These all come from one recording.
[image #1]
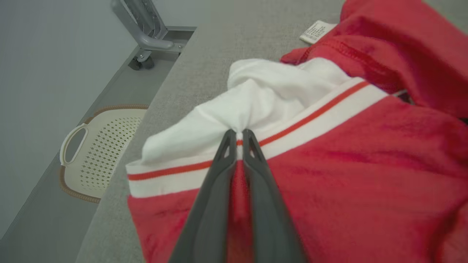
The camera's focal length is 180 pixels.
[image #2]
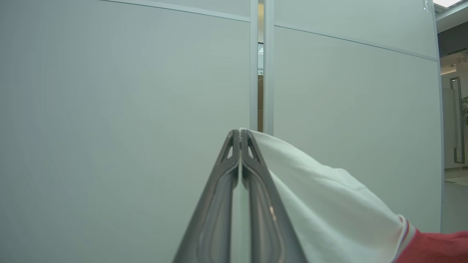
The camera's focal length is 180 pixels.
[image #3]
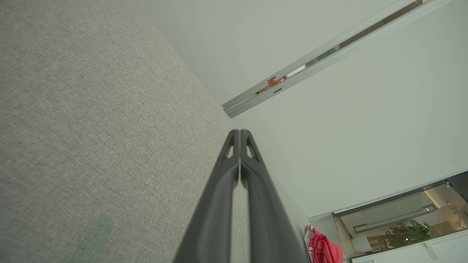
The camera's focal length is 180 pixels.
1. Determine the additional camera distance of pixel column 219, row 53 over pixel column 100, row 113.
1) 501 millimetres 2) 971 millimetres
1
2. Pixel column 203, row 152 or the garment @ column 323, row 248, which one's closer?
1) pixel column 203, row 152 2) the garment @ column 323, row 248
1
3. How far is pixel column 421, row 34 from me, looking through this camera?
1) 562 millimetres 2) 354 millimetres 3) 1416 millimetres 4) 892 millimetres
1
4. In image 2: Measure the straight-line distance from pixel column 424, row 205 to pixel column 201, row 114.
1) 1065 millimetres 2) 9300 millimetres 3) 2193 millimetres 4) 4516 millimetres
1
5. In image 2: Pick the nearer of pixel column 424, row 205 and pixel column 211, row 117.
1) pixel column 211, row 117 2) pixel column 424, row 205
1
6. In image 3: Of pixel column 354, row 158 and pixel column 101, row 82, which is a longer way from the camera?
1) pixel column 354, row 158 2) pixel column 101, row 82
1
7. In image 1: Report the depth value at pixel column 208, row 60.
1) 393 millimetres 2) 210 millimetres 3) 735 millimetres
2
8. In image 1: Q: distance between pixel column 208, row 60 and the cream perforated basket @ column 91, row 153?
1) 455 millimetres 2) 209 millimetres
1
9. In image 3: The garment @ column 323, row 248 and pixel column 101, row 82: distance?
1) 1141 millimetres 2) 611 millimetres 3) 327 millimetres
2
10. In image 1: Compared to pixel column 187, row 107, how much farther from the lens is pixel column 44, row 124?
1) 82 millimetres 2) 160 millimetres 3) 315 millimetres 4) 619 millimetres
3
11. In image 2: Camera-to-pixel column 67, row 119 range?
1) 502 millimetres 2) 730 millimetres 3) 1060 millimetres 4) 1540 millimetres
1
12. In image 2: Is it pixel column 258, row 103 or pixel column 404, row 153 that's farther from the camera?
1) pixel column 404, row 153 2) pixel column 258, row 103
1
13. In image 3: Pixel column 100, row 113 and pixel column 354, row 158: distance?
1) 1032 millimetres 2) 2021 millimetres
1
